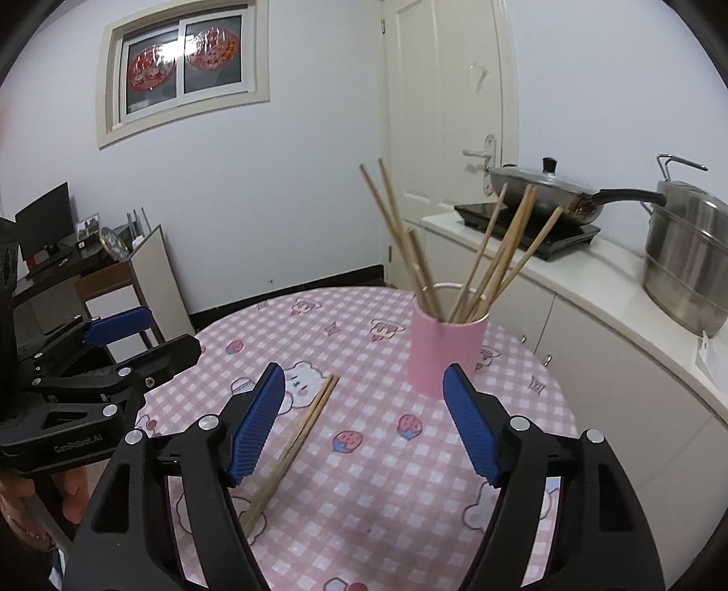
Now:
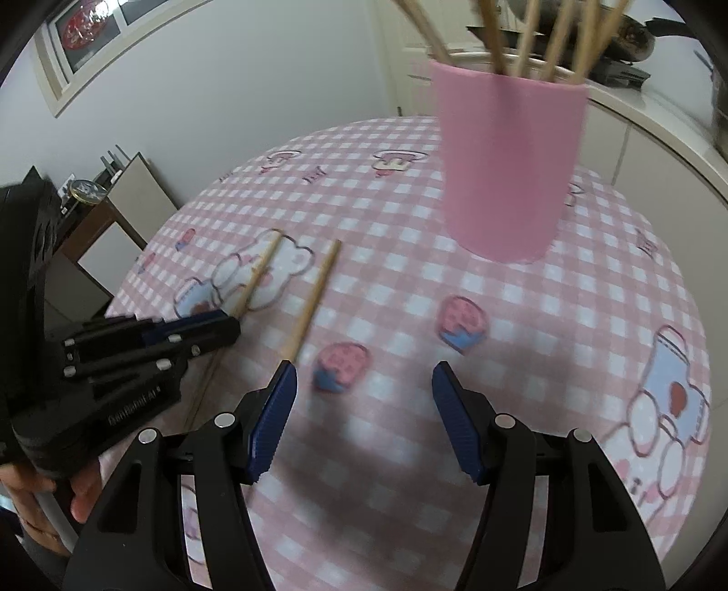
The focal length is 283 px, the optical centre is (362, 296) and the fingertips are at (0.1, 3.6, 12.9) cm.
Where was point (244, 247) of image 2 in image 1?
[286, 368]
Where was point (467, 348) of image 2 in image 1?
[410, 438]
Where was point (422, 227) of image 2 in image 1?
[395, 377]
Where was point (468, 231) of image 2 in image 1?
[419, 381]
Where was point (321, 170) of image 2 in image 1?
[336, 326]
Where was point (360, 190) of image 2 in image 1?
[361, 348]
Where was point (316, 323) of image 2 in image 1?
[334, 419]
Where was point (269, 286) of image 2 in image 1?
[306, 398]
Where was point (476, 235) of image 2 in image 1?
[422, 384]
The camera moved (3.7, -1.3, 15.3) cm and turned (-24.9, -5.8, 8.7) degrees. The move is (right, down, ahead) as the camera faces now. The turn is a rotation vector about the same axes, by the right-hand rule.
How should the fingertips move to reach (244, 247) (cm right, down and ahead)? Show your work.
Same point in image 1: (286, 368)
Lens distortion: small
With the camera's turn undone = (286, 368) rotated by (24.9, 5.8, -8.7) degrees = (320, 251)
Shift in x = 320 - 244 = 76 px
Pixels from centre = 320 - 362 = -42 px
Depth = (focal length * move right - pixels from centre * move ahead) / shift = (283 * 3.7 - (-42) * 15.3) / 76 = (1047.1 - (-642.6)) / 76 = 1689.7 / 76 = 22.2 cm
Right of the camera ~ -10.1 cm
Down from the camera ~ -4.1 cm
From the fingertips = (right, down, depth) - fingertips = (-10.1, -4.1, 22.2) - (0.1, 3.6, 12.9) = (-10.2, -7.7, 9.3) cm
Would closing now pinch that exact spot? no
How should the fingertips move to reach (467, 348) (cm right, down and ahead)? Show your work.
Same point in image 1: (410, 438)
Lens distortion: too large to triangulate
Depth by eye ~ 13.0 cm
Right of the camera ~ 5.1 cm
Down from the camera ~ 2.5 cm
From the fingertips = (right, down, depth) - fingertips = (5.1, 2.5, 13.0) - (0.1, 3.6, 12.9) = (5.0, -1.1, 0.1) cm
Would closing now pinch that exact spot? maybe
